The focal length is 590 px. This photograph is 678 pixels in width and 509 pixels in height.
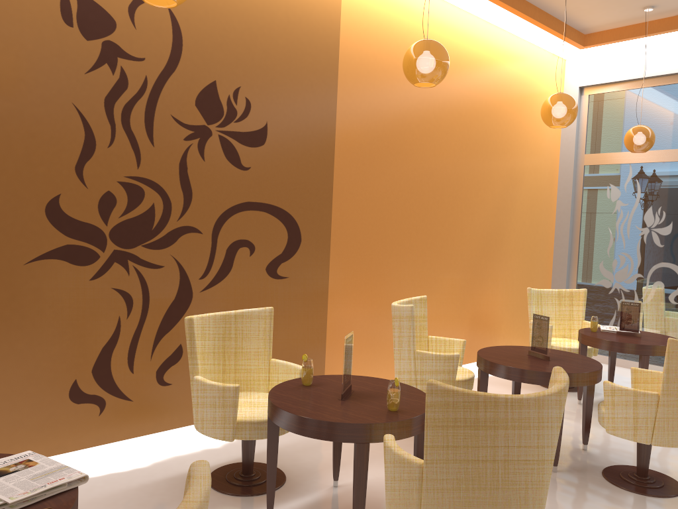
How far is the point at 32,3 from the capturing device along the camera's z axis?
334 centimetres

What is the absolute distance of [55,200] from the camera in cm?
350

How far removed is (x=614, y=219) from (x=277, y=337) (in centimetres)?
483

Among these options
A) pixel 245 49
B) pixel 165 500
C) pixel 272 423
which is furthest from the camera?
pixel 245 49

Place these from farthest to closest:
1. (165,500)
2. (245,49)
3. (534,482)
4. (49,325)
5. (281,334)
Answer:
(281,334) > (245,49) > (49,325) > (165,500) > (534,482)

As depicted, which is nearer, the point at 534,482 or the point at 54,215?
the point at 534,482

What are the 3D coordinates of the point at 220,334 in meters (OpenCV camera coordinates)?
(-0.77, 0.52, 3.81)

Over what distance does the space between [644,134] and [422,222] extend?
2.50m

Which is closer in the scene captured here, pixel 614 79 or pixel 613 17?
pixel 613 17

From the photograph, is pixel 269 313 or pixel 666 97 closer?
pixel 269 313

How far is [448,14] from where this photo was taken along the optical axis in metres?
5.94

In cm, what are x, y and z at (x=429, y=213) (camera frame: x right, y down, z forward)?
(91, -42, 594)

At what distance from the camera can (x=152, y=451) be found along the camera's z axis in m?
3.98

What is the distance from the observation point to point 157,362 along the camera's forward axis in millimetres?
4018

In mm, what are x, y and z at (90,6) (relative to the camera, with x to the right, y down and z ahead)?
(-1507, -1503, 3560)

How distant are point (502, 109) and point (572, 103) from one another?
194 centimetres

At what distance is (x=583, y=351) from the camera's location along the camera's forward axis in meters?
5.52

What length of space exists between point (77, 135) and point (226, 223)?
119 centimetres

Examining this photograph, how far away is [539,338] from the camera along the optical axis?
170 inches

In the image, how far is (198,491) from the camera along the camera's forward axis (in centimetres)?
127

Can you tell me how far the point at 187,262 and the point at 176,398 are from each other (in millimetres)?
960

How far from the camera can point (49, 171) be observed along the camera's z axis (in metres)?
3.47

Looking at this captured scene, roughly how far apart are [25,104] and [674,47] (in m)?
6.74
